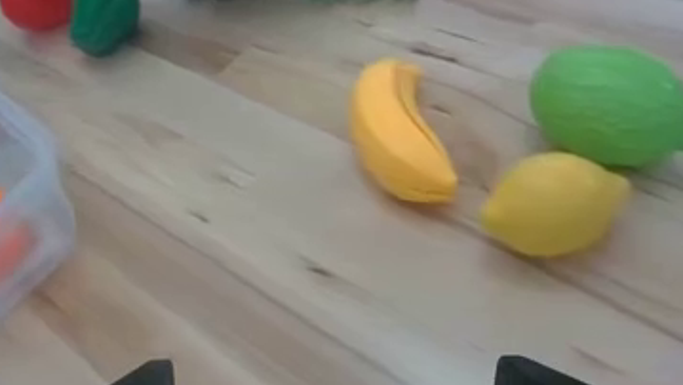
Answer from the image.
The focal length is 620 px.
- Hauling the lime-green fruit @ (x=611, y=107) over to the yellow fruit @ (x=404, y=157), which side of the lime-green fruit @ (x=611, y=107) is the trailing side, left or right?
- right
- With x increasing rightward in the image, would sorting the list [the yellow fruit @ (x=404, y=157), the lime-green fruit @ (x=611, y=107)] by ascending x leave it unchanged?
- yes
